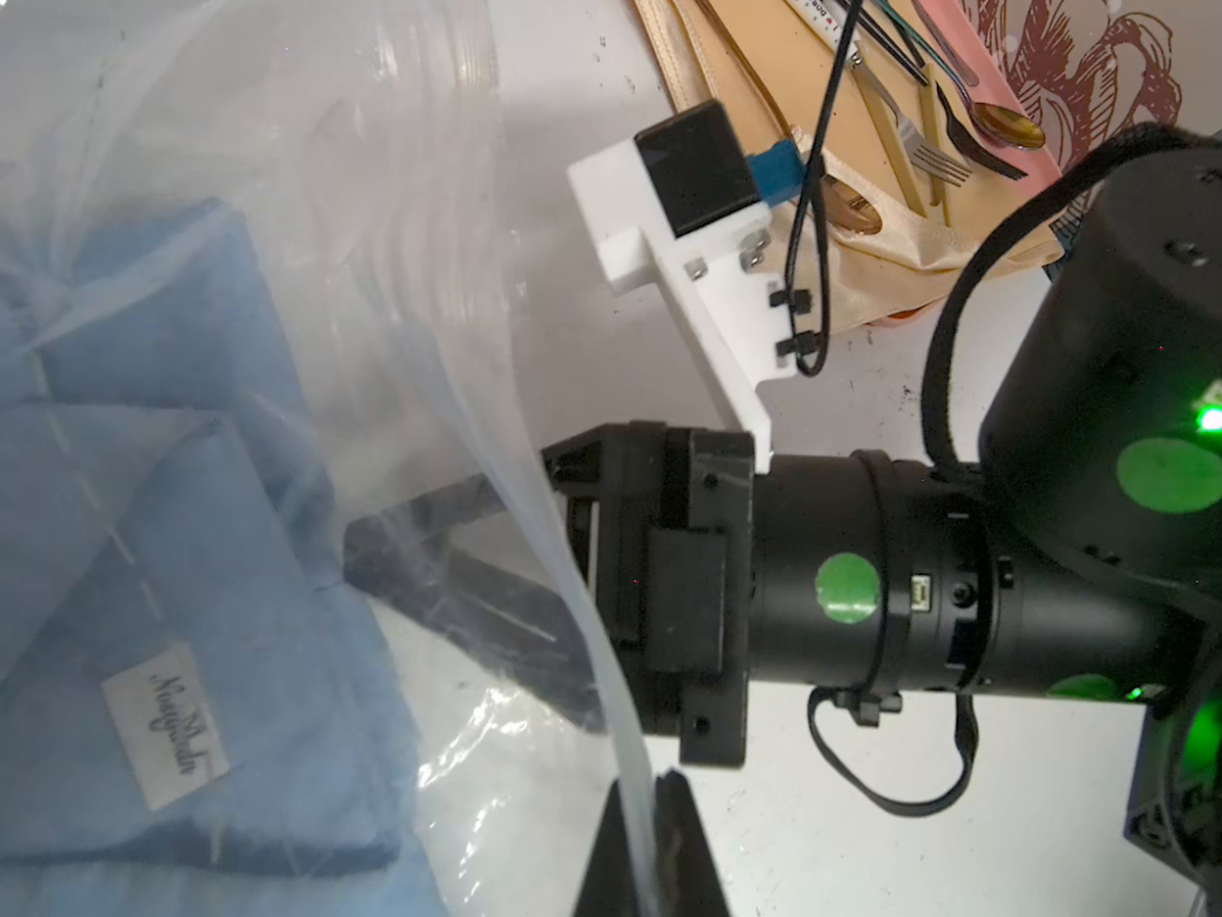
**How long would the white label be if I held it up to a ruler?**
3.0 cm

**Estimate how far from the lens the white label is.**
15.3 cm

